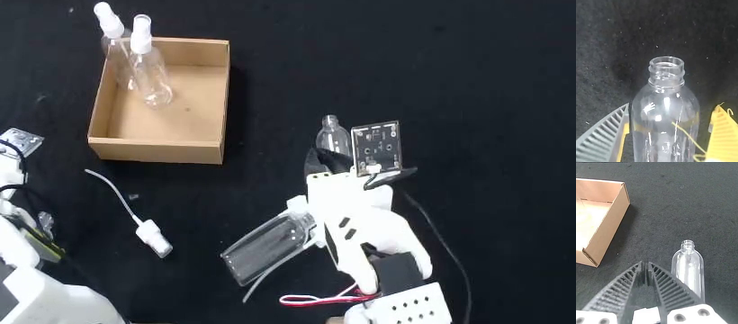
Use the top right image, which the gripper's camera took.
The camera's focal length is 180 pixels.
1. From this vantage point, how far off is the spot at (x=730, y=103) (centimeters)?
Somewhere near 13.8 cm.
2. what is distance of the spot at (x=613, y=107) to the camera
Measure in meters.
Maybe 0.133 m.
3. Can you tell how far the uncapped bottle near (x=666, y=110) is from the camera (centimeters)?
Around 11.0 cm.
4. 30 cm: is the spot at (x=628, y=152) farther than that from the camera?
no
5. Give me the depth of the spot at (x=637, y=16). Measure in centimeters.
About 10.9 cm.
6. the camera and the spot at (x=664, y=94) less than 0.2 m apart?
yes
